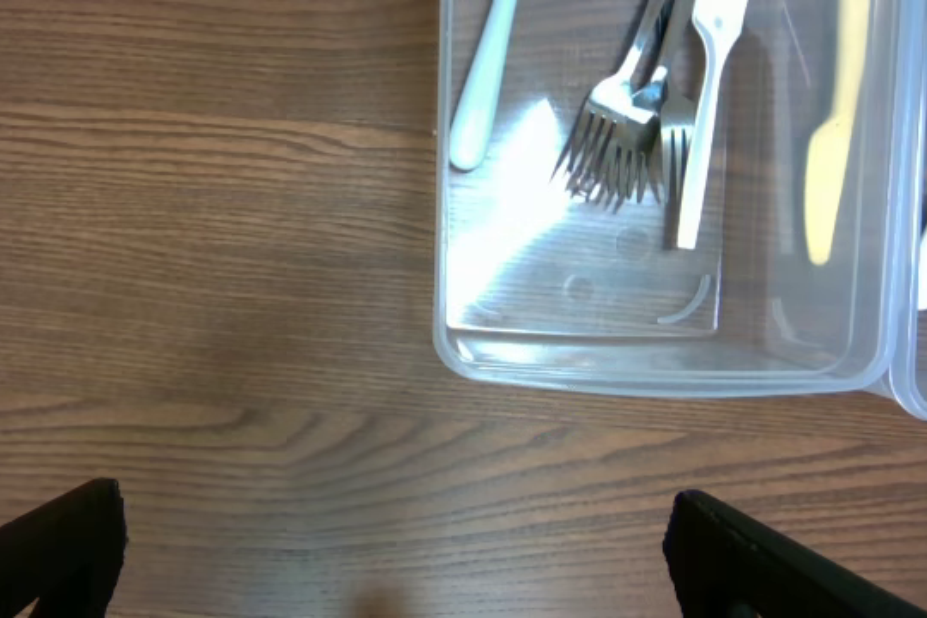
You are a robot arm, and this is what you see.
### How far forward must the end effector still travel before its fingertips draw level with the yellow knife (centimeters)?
About 25.4 cm along the axis.

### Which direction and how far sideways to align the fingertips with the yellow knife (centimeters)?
My estimate is 24.6 cm to the right.

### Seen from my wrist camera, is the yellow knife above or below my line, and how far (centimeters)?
Looks like 1.8 cm up.

